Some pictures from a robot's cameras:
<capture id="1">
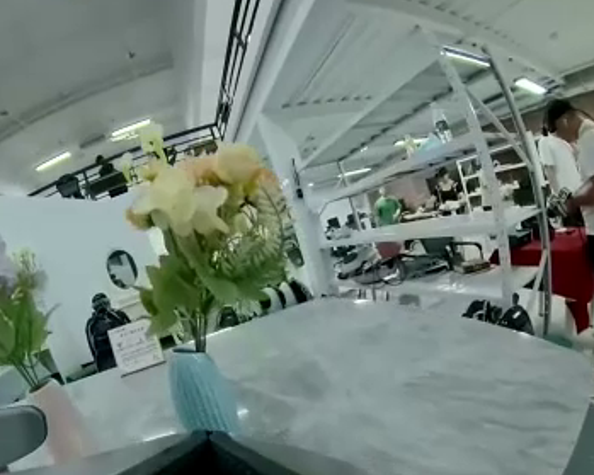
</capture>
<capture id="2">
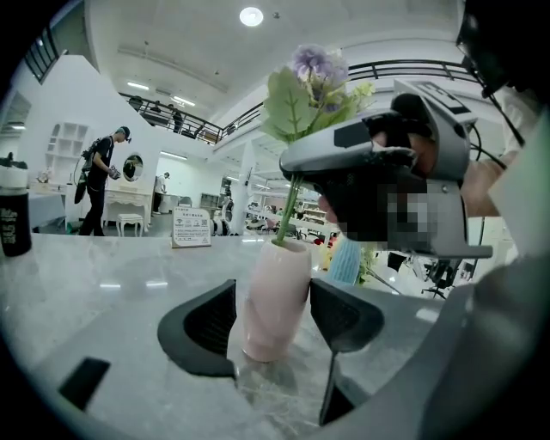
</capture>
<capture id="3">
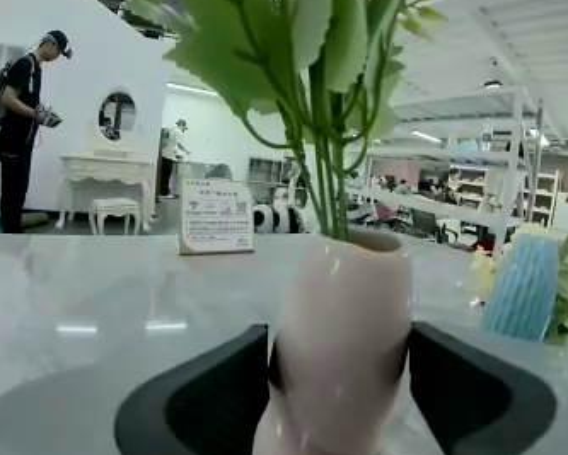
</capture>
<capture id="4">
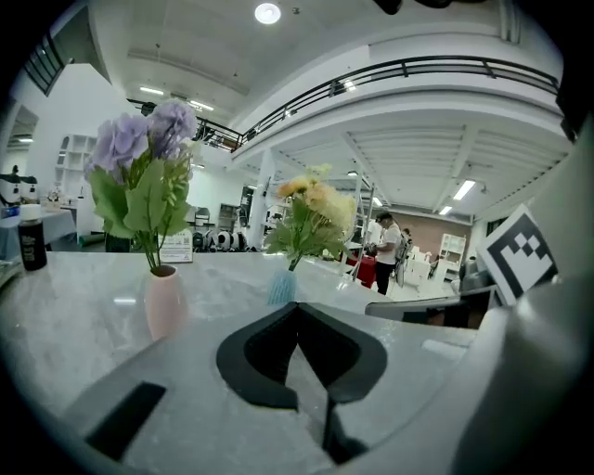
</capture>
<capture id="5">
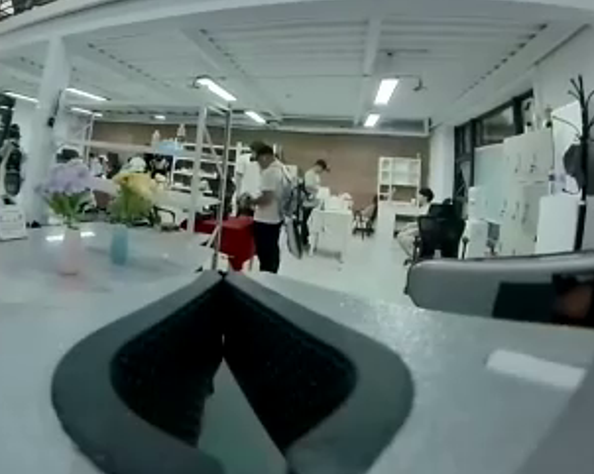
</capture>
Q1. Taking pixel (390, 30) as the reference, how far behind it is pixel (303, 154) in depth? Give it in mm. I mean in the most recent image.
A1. ~4534mm

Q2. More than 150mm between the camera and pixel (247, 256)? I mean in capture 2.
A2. yes

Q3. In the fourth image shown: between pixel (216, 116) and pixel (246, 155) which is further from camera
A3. pixel (216, 116)

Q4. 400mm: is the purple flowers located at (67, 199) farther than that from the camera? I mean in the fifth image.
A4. yes

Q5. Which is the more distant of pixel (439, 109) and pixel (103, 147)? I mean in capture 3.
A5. pixel (103, 147)

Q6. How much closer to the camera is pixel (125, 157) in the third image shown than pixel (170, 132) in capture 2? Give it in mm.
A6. 404mm

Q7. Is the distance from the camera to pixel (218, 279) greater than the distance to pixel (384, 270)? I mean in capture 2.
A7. no

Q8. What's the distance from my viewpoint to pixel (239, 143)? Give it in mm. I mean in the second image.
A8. ~3101mm

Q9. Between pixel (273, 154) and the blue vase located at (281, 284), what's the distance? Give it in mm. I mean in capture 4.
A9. ~3251mm

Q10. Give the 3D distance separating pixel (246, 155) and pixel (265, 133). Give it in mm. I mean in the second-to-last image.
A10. ~1115mm

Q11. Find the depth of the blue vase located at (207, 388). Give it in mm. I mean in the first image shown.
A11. ~183mm

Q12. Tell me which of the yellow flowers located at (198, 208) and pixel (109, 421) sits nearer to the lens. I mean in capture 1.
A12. the yellow flowers located at (198, 208)

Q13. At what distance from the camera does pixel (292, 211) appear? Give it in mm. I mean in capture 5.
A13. ~3357mm

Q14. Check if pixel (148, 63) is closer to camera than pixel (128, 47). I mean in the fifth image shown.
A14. no

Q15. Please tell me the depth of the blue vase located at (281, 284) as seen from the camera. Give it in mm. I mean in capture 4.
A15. ~217mm

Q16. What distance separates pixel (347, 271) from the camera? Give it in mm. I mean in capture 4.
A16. ~1899mm

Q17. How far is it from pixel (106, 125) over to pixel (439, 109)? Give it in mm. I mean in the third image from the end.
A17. ~3514mm

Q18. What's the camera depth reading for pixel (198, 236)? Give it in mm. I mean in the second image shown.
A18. ~359mm

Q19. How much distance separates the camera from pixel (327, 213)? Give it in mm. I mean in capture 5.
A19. ~5060mm

